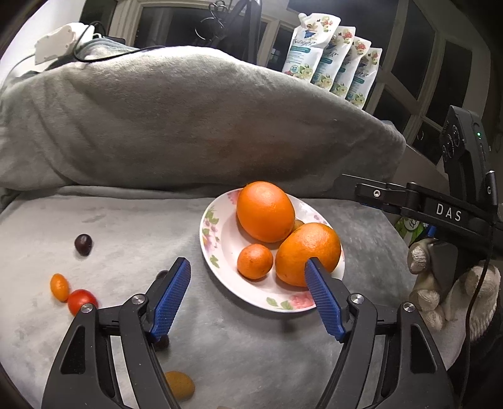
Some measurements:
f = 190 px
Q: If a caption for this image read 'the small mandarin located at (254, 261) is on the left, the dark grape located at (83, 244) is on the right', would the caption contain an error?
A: yes
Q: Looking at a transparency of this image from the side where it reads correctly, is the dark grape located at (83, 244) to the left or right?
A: left
